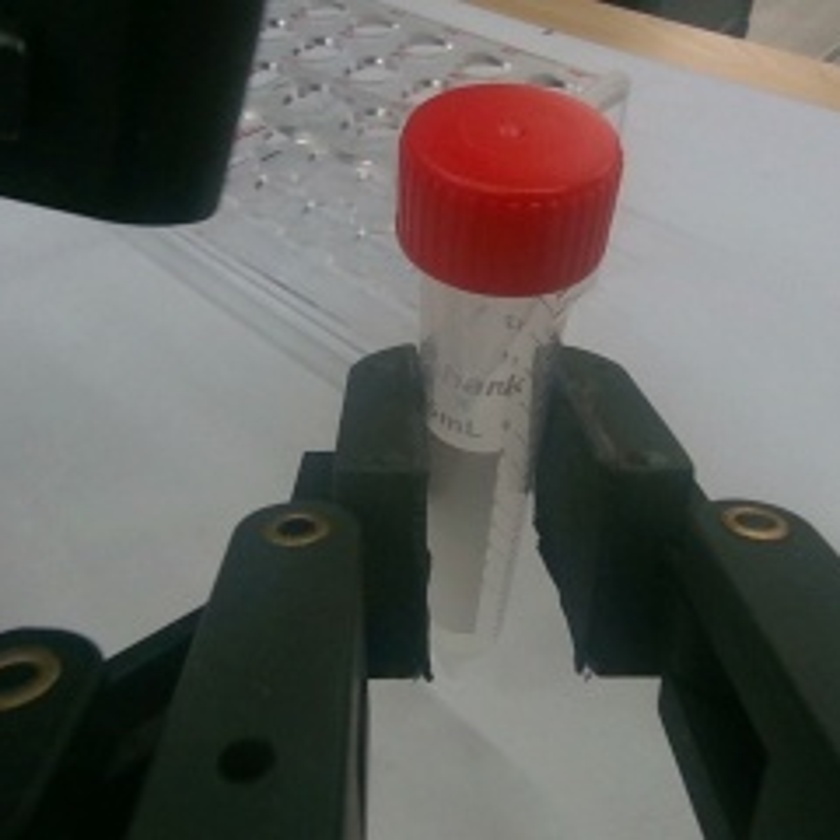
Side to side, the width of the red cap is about 1.7 centimetres.
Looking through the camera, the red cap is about 6.0 centimetres away.
